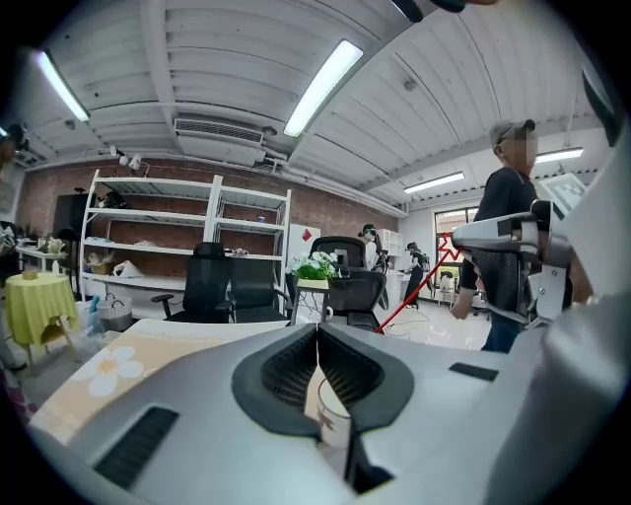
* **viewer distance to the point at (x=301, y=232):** 211.4 centimeters
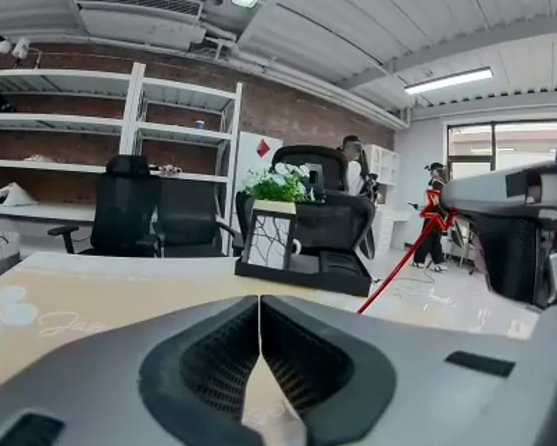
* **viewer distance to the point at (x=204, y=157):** 224.6 centimeters
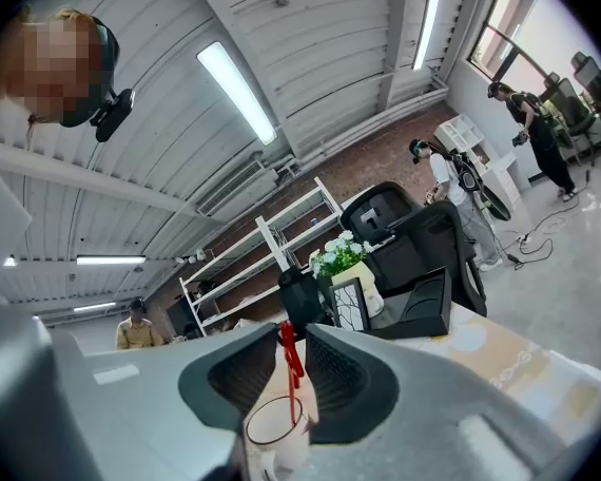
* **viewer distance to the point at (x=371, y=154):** 246.9 centimeters
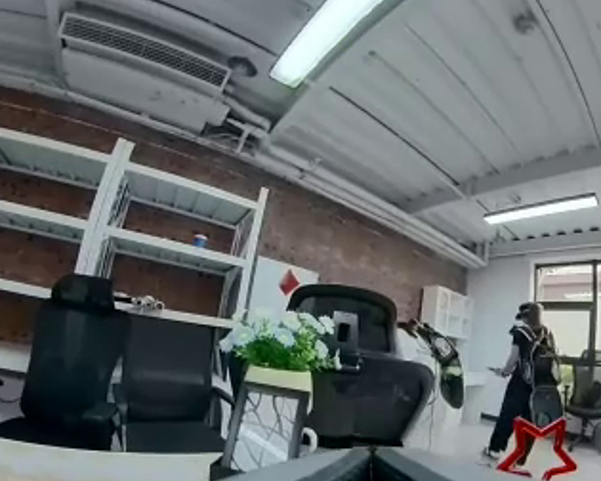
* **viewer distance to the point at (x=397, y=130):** 243.3 centimeters
